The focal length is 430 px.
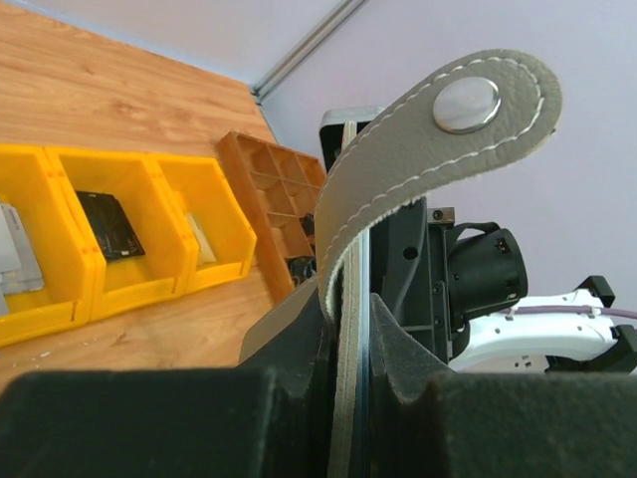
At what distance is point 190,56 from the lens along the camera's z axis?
882mm

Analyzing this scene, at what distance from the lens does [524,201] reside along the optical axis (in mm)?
796

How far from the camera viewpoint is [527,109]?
76mm

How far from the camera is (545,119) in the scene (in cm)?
7.4

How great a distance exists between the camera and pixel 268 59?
3.300ft

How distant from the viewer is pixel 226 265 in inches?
23.93

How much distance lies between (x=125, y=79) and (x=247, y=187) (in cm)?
25.7

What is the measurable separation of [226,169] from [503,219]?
53.6 centimetres

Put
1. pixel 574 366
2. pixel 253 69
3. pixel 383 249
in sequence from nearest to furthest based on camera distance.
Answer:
pixel 383 249 < pixel 574 366 < pixel 253 69

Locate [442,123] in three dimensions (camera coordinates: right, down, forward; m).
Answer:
(0.025, -0.023, 0.085)

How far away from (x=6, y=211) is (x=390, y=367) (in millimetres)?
513

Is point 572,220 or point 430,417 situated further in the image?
point 572,220

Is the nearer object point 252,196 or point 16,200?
point 16,200

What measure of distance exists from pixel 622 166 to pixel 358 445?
32.72 inches

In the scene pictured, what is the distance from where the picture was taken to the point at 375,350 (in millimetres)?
90

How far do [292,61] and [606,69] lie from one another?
2.168ft

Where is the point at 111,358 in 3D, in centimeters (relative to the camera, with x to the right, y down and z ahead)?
(-22.1, 12.8, 47.9)

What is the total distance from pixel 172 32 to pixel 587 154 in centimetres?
78.7

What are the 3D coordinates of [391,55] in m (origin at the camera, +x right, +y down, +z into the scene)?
(0.159, -0.395, 0.915)

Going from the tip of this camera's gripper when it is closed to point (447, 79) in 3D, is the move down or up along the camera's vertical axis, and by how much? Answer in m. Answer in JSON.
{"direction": "up", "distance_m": 0.054}

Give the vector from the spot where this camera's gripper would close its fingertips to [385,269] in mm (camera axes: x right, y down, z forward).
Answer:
(22, -5, 68)

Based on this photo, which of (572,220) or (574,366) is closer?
(574,366)

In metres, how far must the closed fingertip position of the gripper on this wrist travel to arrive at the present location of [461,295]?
0.17

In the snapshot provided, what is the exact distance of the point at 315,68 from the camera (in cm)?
101.5

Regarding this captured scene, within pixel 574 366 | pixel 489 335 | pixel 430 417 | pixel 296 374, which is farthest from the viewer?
pixel 574 366

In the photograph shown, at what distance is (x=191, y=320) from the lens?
57.9cm

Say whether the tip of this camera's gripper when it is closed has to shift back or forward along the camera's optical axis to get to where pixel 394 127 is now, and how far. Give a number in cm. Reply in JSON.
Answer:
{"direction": "back", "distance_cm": 5.3}
